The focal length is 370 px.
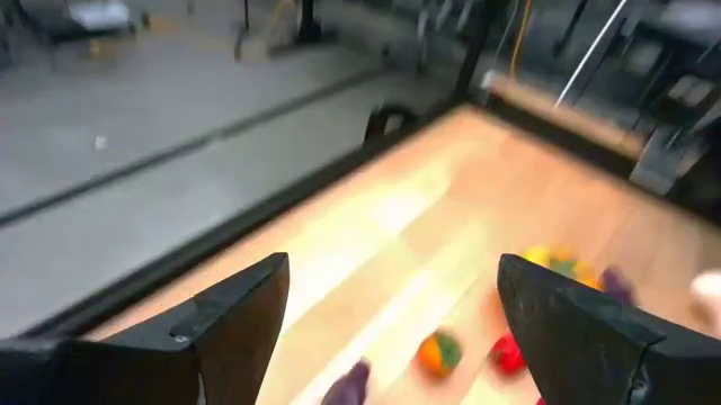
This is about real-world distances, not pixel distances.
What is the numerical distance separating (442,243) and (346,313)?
13.9cm

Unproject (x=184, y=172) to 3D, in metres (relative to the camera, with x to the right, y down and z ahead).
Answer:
(-0.860, -0.163, 1.738)

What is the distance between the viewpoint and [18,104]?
6.386 ft

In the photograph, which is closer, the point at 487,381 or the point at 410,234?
the point at 487,381

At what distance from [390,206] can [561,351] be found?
1.146 feet

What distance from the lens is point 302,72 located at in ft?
8.78

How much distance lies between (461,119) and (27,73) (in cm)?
275.1

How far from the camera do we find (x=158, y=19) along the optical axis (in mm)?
3017

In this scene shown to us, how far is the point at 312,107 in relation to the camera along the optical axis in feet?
7.71

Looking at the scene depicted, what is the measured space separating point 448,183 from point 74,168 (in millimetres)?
1864

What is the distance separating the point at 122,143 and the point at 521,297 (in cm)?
216.6

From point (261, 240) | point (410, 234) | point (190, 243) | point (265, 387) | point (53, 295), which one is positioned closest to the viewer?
point (265, 387)

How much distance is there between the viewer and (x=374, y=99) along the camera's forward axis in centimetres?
254.5

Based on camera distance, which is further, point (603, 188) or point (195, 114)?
point (195, 114)

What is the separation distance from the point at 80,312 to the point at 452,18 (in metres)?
3.18

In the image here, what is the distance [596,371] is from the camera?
7.4 centimetres

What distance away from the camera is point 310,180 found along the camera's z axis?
1.390 feet

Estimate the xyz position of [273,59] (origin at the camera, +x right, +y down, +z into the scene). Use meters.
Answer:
(-0.695, -1.133, 2.782)

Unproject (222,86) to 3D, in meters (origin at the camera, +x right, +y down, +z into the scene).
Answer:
(-0.929, -0.794, 2.385)

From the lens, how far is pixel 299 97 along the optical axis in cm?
241.6

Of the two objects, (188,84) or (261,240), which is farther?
(188,84)

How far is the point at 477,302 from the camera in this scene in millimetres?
351

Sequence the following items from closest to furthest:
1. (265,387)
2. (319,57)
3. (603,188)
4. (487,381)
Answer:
1. (265,387)
2. (487,381)
3. (603,188)
4. (319,57)
